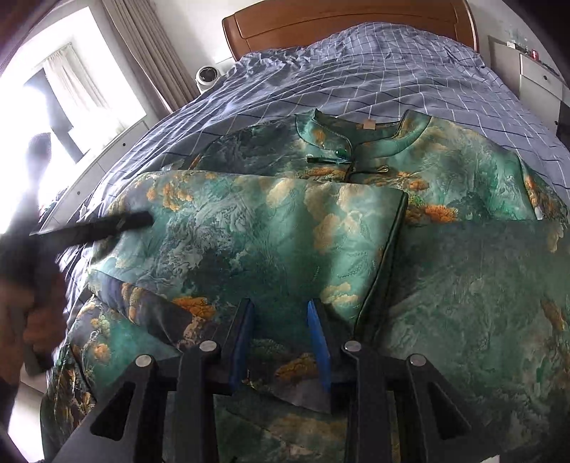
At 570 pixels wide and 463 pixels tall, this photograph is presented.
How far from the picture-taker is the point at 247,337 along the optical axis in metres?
0.092

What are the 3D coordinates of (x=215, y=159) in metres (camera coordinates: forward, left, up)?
(0.237, 0.076, 0.102)

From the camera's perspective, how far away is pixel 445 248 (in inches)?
4.17

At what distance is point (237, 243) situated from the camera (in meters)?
0.144

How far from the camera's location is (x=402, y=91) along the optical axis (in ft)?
1.029

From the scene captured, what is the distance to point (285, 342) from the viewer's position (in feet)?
0.353

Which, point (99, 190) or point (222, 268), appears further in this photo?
point (99, 190)

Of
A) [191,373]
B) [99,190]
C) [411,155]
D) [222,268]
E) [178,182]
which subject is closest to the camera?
[191,373]

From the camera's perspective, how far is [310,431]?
0.073 meters

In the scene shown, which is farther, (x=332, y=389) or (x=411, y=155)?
(x=411, y=155)

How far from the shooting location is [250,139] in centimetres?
24.0

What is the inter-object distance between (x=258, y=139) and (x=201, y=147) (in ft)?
0.542

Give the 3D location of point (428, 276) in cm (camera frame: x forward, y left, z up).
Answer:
(10.1, -8.2, -1.7)

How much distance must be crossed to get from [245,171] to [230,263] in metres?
0.121

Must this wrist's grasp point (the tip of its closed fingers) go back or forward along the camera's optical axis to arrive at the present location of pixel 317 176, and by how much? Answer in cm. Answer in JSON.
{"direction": "forward", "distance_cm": 5.1}

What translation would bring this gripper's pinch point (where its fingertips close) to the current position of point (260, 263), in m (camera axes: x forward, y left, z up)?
(0.003, 0.013, 0.026)

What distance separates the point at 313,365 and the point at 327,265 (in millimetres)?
52

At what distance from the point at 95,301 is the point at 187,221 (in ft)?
0.536

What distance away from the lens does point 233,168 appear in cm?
22.6

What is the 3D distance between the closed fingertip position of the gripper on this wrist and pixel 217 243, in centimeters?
6.3

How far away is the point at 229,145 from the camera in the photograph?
0.796ft

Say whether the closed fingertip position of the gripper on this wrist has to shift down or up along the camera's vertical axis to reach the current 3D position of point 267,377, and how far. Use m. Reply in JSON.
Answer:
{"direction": "down", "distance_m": 0.033}

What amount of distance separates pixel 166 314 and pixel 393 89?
20.55 inches

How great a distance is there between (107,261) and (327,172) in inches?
9.68

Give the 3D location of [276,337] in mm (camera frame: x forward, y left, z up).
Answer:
(110, 2, -49)

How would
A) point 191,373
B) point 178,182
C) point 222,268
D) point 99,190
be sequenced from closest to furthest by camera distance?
point 191,373
point 222,268
point 178,182
point 99,190
